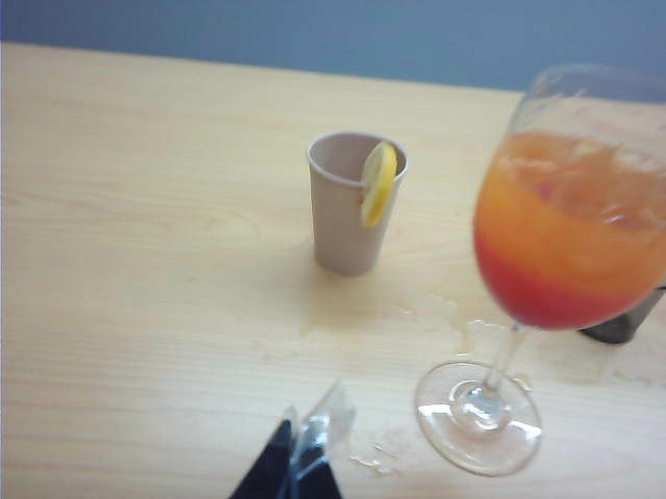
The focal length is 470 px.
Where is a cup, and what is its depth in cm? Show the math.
Location: (348, 246)
Edges: (322, 265), (365, 133)
Size in pixels = sqrt((365 - 322)^2 + (265 - 133)^2) = 139 px
Real size: about 10.6 cm
Distance = focal length * real size / size in pixels = 470 * 10.6 / 139 = 35.8 cm
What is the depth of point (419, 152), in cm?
54.1
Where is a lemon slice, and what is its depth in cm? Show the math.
Location: (380, 165)
Edges: (366, 226), (386, 142)
Size in pixels = sqrt((386 - 366)^2 + (226 - 142)^2) = 86 px
Real size: about 5.3 cm
Distance = focal length * real size / size in pixels = 470 * 5.3 / 86 = 29.0 cm
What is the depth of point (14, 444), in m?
0.247
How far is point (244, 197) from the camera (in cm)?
44.1
